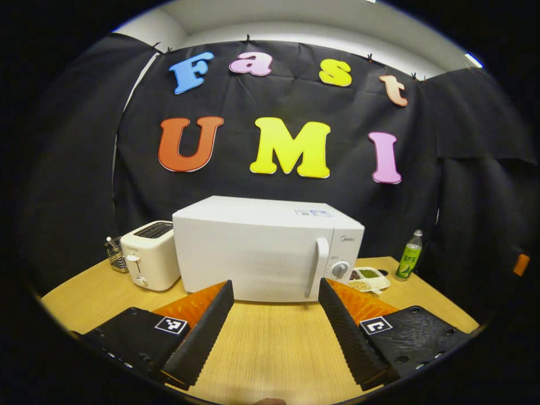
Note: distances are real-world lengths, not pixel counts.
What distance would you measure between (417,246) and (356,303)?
1.721ft

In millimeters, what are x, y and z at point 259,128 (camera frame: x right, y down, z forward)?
(-45, -350, 691)

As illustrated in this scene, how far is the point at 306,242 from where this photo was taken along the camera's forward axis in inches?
13.30

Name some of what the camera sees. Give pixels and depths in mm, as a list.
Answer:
- tray [368,277]: 486 mm
- microwave [259,247]: 339 mm
- toaster [150,254]: 325 mm

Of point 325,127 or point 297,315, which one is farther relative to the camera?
point 325,127

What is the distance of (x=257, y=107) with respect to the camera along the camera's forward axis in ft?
2.224

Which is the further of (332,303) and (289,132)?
(289,132)

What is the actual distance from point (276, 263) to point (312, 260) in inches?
2.94

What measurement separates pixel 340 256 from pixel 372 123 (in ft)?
2.347

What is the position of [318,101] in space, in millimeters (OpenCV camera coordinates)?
(211, -517, 668)

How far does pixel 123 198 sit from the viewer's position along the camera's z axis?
67.2 cm

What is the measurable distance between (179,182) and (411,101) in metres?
1.299

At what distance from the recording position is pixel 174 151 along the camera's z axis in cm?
68.1

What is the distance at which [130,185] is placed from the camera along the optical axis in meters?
0.674

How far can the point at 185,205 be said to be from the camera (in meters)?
0.715

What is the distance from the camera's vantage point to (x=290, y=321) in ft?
0.998

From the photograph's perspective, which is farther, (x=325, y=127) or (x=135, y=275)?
(x=325, y=127)

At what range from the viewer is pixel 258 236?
0.334 metres
